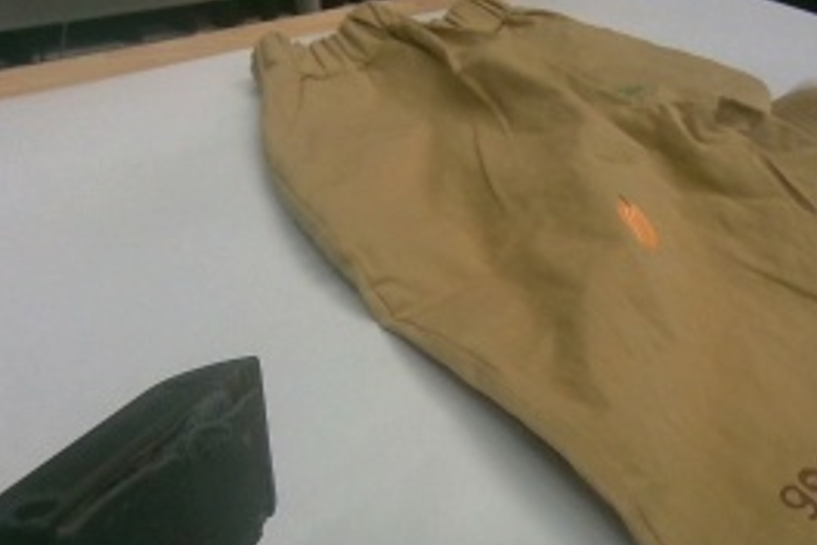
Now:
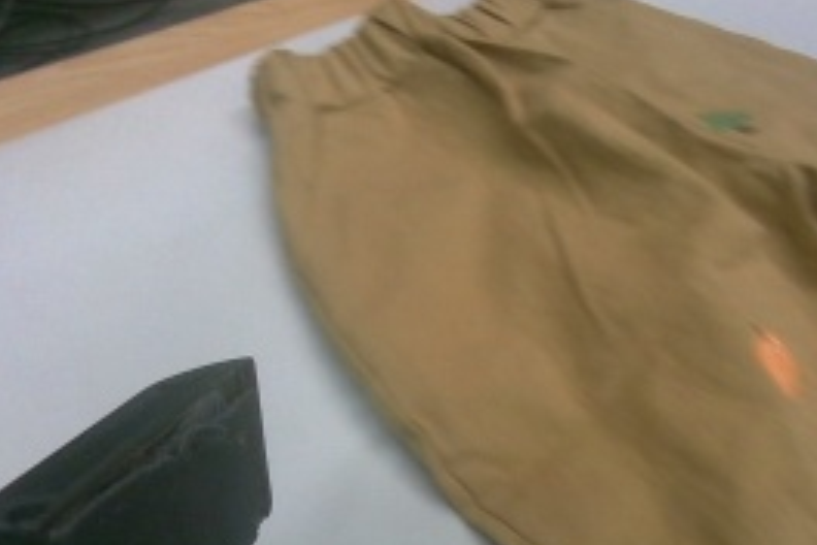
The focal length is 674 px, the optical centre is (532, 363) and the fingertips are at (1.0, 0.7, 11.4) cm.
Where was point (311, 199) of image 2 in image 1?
[291, 130]
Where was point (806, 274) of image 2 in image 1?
[679, 178]
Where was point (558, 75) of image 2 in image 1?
[492, 43]
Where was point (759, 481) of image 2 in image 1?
[605, 286]
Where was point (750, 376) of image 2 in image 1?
[610, 223]
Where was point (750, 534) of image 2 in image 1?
[589, 314]
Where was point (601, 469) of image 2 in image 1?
[493, 296]
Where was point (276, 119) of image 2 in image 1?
[268, 79]
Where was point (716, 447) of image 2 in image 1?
[575, 267]
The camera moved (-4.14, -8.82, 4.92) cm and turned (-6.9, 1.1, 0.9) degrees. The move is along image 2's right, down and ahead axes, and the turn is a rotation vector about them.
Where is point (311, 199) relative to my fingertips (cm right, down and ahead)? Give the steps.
In image 1: (291, 130)
Lens distortion: small
Without the rotation = (291, 130) rotated by (6.9, -1.1, -0.9) degrees = (259, 37)
Disparity in y = 37 - 199 = -162 px
Pixels from centre = 37 - 363 = -326 px
Depth = (focal length * move down - pixels from centre * move ahead) / disparity = (674 * (-8.82) - (-326) * 4.92) / (-162) = (-5944.68 - (-1603.92)) / (-162) = -4340.76 / (-162) = 26.8 cm
Right of the camera = (x - centre x) * depth / focal length = (311 - 532) * 26.8 / 674 = -8.8 cm
Down from the camera = (y - centre y) * depth / focal length = (199 - 363) * 26.8 / 674 = -6.5 cm
From the fingertips = (right, down, depth) - fingertips = (-8.8, -6.5, 26.8) - (1.0, 0.7, 11.4) = (-9.8, -7.2, 15.4) cm
Between the fingers? no
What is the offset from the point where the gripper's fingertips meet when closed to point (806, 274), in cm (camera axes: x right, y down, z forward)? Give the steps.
In image 1: (679, 178)
Lens distortion: small
Without the rotation = (679, 178) rotated by (6.9, -1.1, -0.9) degrees = (668, 86)
Disparity in y = 86 - 274 = -188 px
Pixels from centre = 86 - 363 = -277 px
Depth = (focal length * move down - pixels from centre * move ahead) / disparity = (674 * (-8.82) - (-277) * 4.92) / (-188) = (-5944.68 - (-1362.84)) / (-188) = -4581.84 / (-188) = 24.4 cm
Right of the camera = (x - centre x) * depth / focal length = (806 - 532) * 24.4 / 674 = 9.9 cm
Down from the camera = (y - centre y) * depth / focal length = (274 - 363) * 24.4 / 674 = -3.2 cm
From the fingertips = (right, down, depth) - fingertips = (9.9, -3.2, 24.4) - (1.0, 0.7, 11.4) = (8.9, -3.9, 13.0) cm
Between the fingers? no
